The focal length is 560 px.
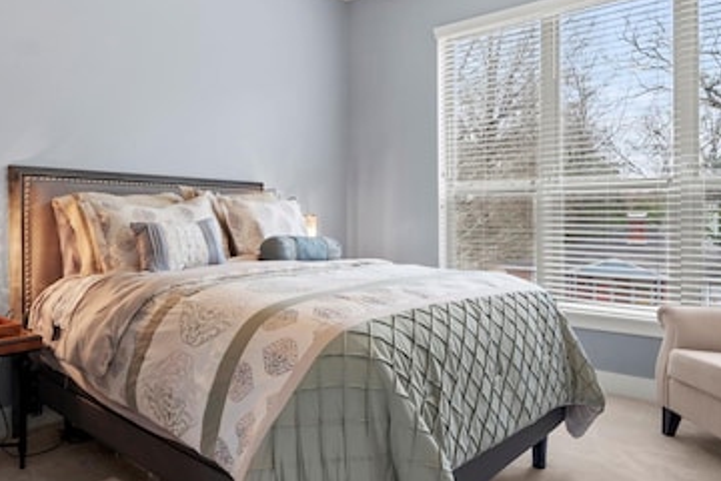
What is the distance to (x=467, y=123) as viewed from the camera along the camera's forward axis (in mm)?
4204

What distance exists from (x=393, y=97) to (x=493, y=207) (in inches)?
48.5

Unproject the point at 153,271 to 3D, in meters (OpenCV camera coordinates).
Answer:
(-0.94, 0.14, 2.50)

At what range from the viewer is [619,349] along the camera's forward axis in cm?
353

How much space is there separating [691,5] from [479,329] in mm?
2567

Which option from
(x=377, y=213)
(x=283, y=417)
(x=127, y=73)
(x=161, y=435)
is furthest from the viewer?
(x=377, y=213)

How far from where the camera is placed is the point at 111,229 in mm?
2617

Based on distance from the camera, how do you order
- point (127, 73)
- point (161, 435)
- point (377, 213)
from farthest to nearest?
1. point (377, 213)
2. point (127, 73)
3. point (161, 435)

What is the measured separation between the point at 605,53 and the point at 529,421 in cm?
251

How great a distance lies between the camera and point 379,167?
4.62m

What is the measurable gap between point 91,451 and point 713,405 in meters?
2.72

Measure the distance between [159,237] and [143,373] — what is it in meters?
0.86

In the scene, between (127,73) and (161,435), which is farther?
(127,73)

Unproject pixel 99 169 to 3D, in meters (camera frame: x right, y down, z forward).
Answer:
(-1.45, -0.40, 3.03)

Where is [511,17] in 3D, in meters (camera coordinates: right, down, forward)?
(1.03, -1.54, 3.87)

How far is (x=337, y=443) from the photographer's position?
143cm

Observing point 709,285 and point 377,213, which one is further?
point 377,213

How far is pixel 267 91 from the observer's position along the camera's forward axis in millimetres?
4074

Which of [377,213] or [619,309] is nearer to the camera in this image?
[619,309]

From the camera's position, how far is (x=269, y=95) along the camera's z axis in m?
4.09

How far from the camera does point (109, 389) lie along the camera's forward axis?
205cm

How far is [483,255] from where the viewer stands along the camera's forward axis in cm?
414

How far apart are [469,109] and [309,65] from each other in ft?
4.31
